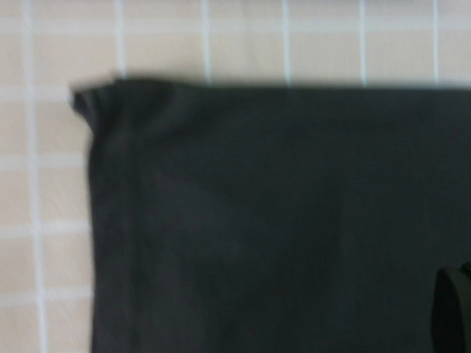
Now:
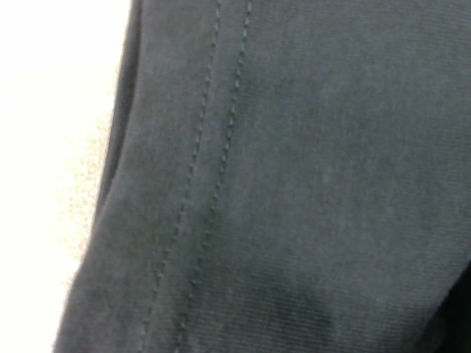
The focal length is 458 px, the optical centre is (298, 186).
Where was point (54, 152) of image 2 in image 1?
out of view
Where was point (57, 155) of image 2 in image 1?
out of view
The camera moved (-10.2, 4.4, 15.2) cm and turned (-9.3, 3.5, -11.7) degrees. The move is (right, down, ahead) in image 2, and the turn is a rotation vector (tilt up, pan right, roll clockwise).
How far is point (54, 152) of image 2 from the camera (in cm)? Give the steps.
In image 1: out of view, so can't triangulate
Depth ≈ 10.0 cm
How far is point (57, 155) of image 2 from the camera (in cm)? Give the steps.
In image 1: out of view, so can't triangulate
Depth ≈ 10.0 cm
